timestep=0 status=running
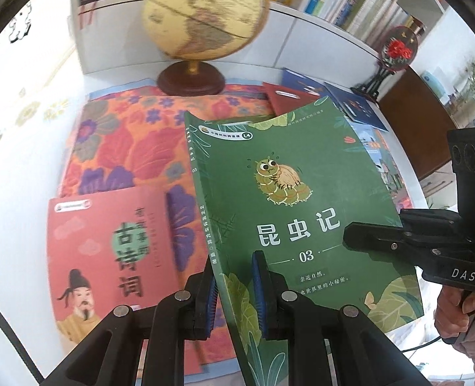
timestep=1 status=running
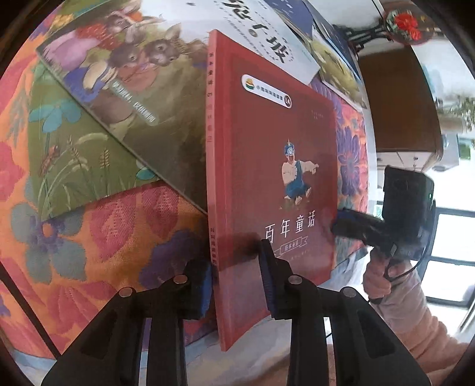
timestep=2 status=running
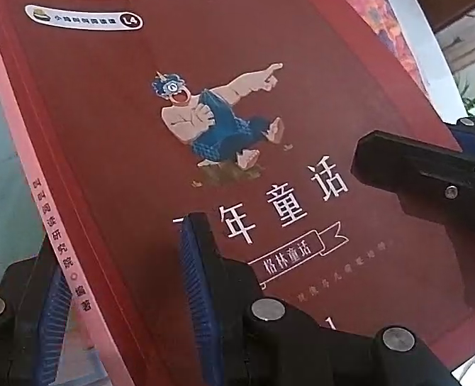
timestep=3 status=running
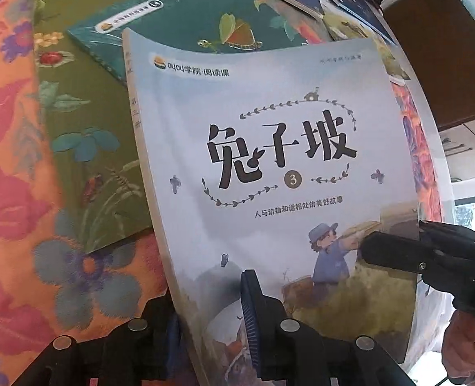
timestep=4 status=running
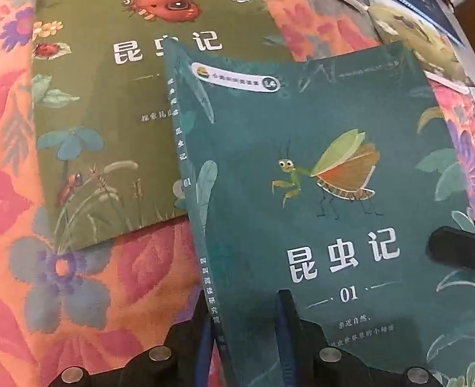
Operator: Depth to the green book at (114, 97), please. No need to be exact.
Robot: It's about 6 inches away.
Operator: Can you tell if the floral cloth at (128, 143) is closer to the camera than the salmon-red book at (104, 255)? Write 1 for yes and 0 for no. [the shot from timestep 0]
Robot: 0
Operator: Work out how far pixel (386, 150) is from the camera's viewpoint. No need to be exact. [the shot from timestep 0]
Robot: 17 inches from the camera.
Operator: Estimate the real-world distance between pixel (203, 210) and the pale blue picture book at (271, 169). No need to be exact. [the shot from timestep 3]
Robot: Approximately 2 inches.
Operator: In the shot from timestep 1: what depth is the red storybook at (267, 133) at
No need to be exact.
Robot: The depth is 5 inches.
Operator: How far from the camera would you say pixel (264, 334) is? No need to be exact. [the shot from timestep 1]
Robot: 6 inches from the camera.
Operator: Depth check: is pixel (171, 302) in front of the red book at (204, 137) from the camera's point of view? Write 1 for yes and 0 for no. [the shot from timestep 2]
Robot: 1
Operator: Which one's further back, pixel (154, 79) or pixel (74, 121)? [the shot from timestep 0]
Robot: I think pixel (154, 79).
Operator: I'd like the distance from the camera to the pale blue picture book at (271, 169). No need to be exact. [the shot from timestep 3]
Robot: Depth: 5 inches.
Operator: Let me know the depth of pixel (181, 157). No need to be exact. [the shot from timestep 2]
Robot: 6 inches or so.
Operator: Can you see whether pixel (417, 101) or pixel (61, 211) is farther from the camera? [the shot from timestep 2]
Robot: Looks like pixel (417, 101).
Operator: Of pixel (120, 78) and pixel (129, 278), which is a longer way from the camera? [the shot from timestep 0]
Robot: Pixel (120, 78) is the farther one.
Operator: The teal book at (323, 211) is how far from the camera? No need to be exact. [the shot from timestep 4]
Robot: Around 6 inches.
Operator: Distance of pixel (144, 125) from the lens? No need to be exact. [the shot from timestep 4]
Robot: 6 inches or so.
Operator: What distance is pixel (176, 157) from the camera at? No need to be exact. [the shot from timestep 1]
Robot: It's about 3 inches away.
